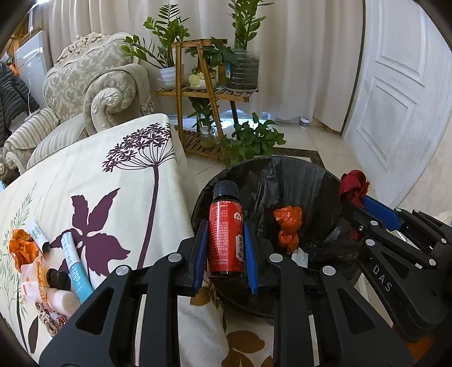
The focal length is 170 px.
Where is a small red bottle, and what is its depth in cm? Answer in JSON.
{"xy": [226, 258], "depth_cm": 9.3}
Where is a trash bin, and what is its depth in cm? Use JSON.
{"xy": [272, 182], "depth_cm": 31.0}
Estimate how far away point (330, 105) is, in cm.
124.5
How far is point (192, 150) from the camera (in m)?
1.115
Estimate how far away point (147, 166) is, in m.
0.199
